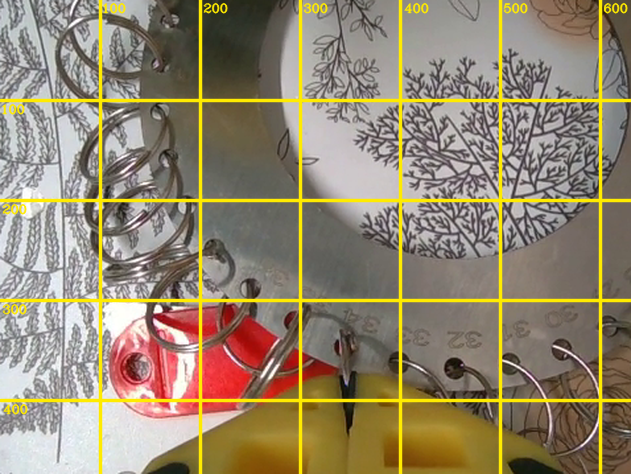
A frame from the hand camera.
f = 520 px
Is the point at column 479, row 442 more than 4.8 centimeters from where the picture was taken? Yep
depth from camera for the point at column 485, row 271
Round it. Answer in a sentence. From the lens, the point at column 485, row 271 is about 11 centimeters away.
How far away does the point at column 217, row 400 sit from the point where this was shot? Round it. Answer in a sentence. The estimated depth of the point at column 217, row 400 from the camera is 11 centimeters.
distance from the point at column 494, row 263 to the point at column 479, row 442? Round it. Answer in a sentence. The straight-line distance between the point at column 494, row 263 and the point at column 479, row 442 is 5 centimeters.
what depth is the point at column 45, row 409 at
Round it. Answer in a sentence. The distance from the camera to the point at column 45, row 409 comes out to 12 centimeters.
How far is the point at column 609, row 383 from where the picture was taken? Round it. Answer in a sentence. The photo places the point at column 609, row 383 at a depth of 11 centimeters.
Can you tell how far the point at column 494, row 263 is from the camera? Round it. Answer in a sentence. The camera is separated from the point at column 494, row 263 by 11 centimeters.
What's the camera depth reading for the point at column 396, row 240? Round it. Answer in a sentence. The camera sees the point at column 396, row 240 at a depth of 12 centimeters.
